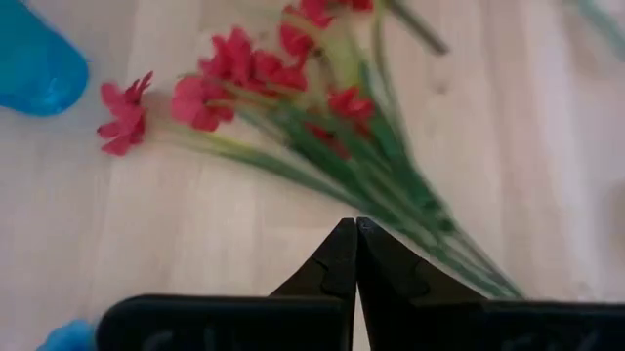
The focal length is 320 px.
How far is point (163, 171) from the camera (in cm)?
19.8
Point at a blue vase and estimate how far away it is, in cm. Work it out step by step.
Position in the image: (44, 72)
Endpoints: (44, 23), (44, 116)
Span in pixels = 116 - 23 = 93 px
True span ~ 5.8 cm
Distance = focal length * true span / span in pixels = 320 * 5.8 / 93 = 20.0 cm
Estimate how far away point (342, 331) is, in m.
0.036
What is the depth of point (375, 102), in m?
0.198
